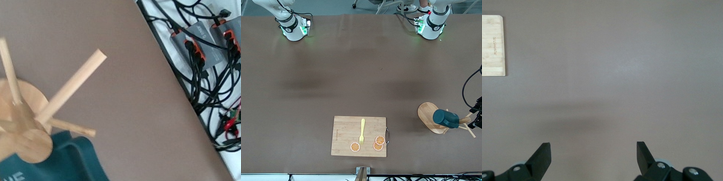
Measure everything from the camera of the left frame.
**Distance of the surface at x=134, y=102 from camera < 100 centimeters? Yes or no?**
Yes.

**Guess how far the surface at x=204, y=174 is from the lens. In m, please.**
Roughly 0.618 meters from the viewpoint.

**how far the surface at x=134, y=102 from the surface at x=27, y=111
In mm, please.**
My estimate is 289 millimeters.

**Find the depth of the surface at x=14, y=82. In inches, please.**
I'd estimate 12.8 inches.

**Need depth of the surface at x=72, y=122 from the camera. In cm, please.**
It's about 49.7 centimeters away.

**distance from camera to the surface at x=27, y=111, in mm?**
Roughly 276 millimeters.

